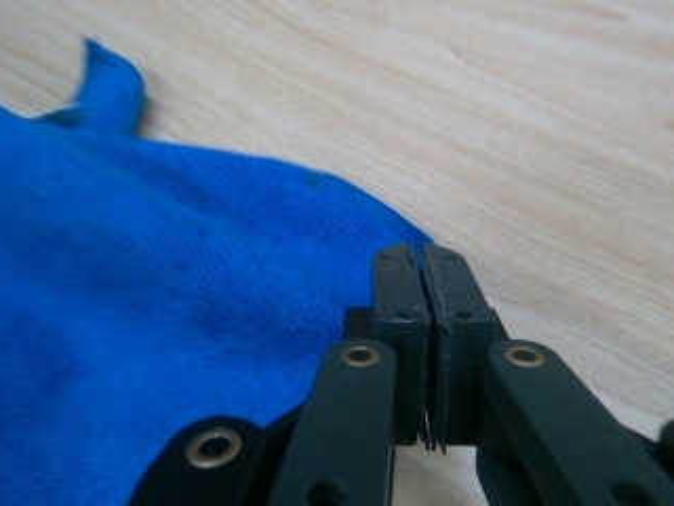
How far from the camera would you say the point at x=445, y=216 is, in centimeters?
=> That's 15.2 centimeters.
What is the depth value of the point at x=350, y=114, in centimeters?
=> I'd estimate 18.6 centimeters.
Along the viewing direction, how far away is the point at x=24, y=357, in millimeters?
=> It's roughly 128 millimeters from the lens.
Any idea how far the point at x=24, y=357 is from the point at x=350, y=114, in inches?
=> It's about 5.3 inches.
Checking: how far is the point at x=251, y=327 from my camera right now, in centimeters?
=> 12.4 centimeters, roughly.
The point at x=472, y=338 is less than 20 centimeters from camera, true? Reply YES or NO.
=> YES.
